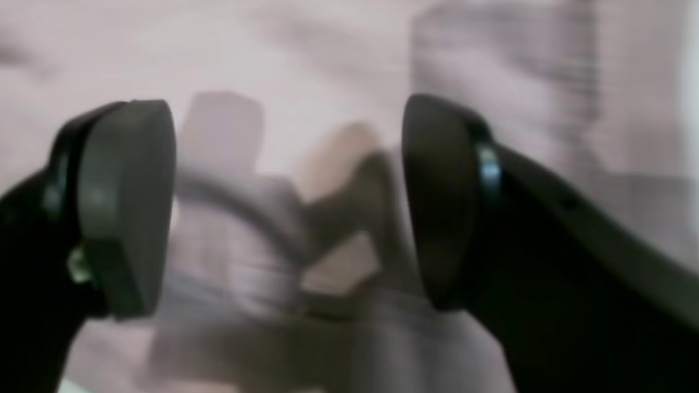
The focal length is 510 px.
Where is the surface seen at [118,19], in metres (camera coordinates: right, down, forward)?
(-0.068, -0.052, 0.138)

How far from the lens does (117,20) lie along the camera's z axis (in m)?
0.138

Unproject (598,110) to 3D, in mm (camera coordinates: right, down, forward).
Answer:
(62, -22, 137)

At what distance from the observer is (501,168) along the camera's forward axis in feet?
0.280

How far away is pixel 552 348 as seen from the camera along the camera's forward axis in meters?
0.078

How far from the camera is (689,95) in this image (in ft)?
0.441

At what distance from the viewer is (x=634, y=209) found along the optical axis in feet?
0.449

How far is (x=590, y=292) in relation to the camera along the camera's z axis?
7.0cm

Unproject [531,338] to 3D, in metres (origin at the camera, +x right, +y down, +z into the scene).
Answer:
(0.026, 0.021, 0.082)

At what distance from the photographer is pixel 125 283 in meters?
0.083

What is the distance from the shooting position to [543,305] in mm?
79

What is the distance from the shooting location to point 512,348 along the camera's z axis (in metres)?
0.086

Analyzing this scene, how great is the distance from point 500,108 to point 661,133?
3.8 centimetres
